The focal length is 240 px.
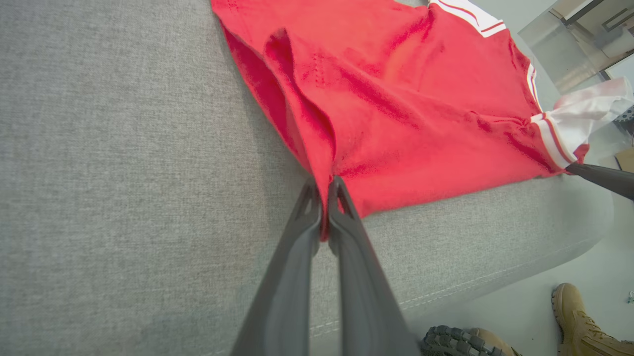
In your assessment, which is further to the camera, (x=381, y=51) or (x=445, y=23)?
(x=445, y=23)

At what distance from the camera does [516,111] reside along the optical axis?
0.289 meters

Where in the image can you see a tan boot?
[584,321]

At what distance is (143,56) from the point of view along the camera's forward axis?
13.8cm

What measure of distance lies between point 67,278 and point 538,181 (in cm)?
41.8

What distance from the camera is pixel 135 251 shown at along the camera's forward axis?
11.4 centimetres

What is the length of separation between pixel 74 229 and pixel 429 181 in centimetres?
22.3

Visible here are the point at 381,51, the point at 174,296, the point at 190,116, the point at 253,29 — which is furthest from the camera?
the point at 381,51

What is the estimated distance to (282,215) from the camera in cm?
14.6

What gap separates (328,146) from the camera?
0.459ft

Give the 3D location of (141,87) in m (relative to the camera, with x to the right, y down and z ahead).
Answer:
(-0.097, -0.047, 0.132)

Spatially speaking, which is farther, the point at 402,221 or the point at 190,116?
the point at 402,221

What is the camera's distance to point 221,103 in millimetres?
148

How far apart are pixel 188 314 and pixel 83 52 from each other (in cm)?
15.1

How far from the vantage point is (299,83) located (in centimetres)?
14.9

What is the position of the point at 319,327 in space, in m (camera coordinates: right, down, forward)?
(0.002, 0.094, 0.143)

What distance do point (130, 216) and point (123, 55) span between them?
0.092 meters

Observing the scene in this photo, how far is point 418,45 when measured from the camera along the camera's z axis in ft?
0.810
